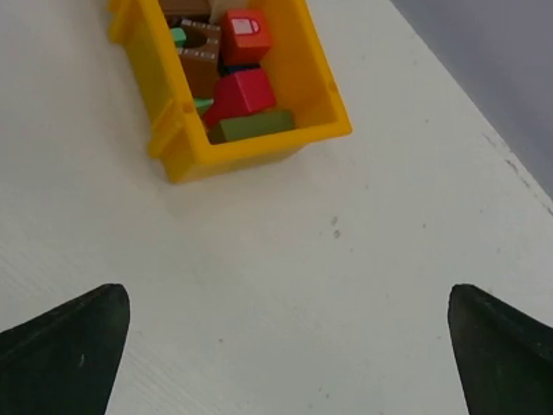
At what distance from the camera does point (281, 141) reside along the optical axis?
34.6 centimetres

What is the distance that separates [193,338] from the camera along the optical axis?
1.202 feet

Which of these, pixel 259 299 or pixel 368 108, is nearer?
pixel 259 299

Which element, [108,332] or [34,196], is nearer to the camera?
[108,332]

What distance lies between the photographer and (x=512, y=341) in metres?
0.098

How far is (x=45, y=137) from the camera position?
36.0cm

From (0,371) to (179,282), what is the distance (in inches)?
11.29

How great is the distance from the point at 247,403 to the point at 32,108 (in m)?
0.245

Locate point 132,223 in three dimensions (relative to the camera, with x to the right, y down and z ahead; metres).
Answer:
(-0.097, 0.012, 0.369)

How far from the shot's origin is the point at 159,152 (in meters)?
0.369

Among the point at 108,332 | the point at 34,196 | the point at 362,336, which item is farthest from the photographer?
the point at 362,336

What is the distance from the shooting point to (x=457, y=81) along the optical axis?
0.567 metres

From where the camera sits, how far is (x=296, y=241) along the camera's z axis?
424 millimetres

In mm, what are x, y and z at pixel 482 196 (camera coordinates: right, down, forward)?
(213, -11, 538)

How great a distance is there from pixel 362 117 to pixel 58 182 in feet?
0.875

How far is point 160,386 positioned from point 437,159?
33.5 centimetres

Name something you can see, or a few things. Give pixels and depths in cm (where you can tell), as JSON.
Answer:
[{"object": "yellow tray", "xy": [256, 154]}, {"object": "wood blocks", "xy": [240, 56], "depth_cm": 39.8}]

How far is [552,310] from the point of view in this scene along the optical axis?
0.539 metres
